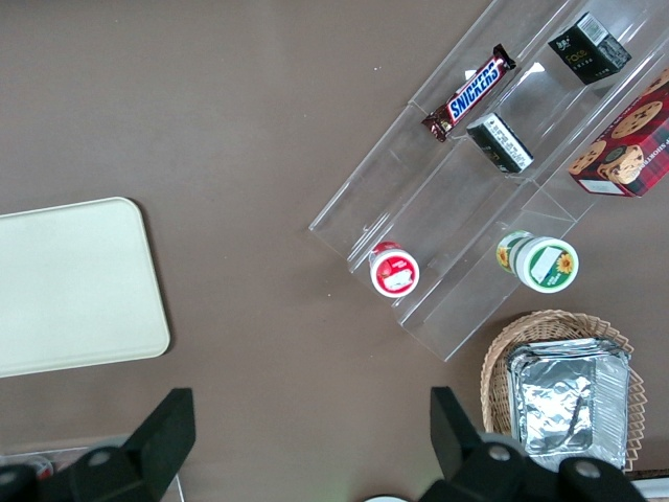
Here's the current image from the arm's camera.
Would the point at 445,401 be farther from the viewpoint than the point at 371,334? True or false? false
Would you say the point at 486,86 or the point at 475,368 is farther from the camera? point at 475,368
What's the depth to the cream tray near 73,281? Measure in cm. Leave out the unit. 64.5
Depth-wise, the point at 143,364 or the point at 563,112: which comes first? point at 563,112
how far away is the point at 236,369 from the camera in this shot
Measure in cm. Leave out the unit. 66.4
